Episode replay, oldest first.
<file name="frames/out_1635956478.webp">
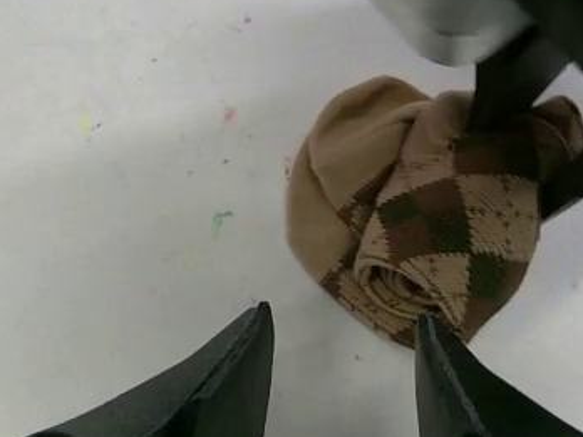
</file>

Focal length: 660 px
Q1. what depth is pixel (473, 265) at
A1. Approx. 18.2 centimetres

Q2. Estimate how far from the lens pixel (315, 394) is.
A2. Approx. 20.4 centimetres

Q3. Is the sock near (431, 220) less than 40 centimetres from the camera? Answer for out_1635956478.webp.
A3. Yes

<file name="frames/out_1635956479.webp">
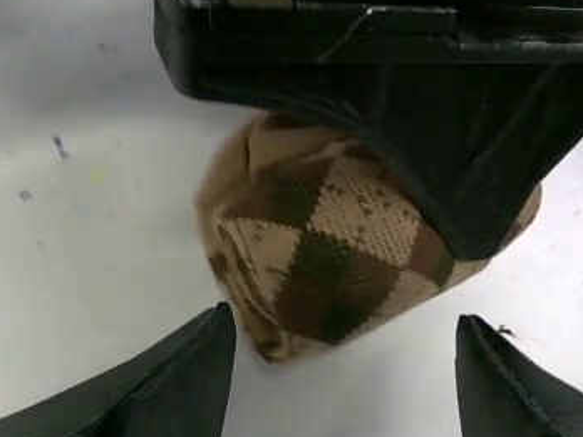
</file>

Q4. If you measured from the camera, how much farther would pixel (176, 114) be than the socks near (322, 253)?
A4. Approx. 3.8 centimetres

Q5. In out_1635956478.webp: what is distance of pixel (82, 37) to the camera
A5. Approx. 22.6 centimetres

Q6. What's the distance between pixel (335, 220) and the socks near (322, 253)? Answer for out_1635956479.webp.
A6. Approx. 0.9 centimetres

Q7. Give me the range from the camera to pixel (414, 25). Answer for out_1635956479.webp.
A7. Approx. 11.3 centimetres

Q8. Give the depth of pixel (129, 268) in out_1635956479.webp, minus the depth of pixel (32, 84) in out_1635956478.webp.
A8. -3.1 centimetres

